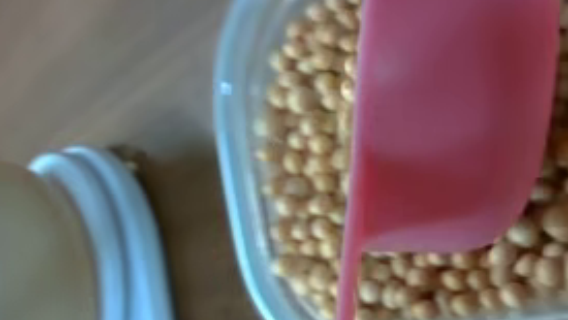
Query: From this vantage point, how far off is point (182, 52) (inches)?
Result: 14.3 in
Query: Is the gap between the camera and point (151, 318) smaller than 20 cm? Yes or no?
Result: no
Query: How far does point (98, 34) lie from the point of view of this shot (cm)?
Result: 44.1 cm
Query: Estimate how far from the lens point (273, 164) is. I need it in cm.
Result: 19.6 cm
